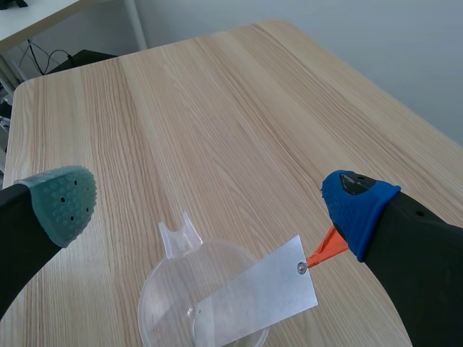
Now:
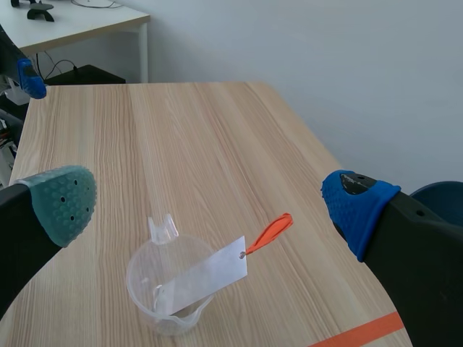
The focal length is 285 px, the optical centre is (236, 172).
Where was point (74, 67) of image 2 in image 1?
[69, 56]
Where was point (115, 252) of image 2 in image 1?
[133, 266]
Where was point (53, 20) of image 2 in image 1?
[26, 5]
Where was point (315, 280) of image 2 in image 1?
hidden
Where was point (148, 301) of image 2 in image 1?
[183, 329]
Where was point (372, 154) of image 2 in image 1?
[423, 80]
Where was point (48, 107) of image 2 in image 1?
[34, 103]
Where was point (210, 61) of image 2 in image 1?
[210, 12]
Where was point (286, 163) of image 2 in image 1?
[325, 111]
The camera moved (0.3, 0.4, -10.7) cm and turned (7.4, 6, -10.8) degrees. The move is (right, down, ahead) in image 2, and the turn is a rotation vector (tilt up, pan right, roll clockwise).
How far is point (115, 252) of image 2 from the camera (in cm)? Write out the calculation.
Match in image 1: (133, 266)
Lens distortion: small
Without the rotation = (133, 266) rotated by (-7.4, -6, 10.8) degrees = (70, 288)
Shift in x = 70 - 115 = -45 px
Pixels from centre = 70 - 236 = -166 px
Depth = (focal length * move right - pixels from centre * move ahead) / shift = (285 * 0.3 - (-166) * (-10.7)) / (-45) = (85.5 - 1776.2) / (-45) = -1690.7 / (-45) = 37.6 cm
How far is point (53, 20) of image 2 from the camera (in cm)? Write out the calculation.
Match in image 1: (26, 5)
Lens distortion: small
Without the rotation = (26, 5) rotated by (-7.4, -6, 10.8) degrees = (28, 2)
Shift in x = 28 - 53 = -25 px
Pixels from centre = 28 - 236 = -208 px
Depth = (focal length * move right - pixels from centre * move ahead) / shift = (285 * 0.3 - (-208) * (-10.7)) / (-25) = (85.5 - 2225.6) / (-25) = -2140.1 / (-25) = 85.6 cm
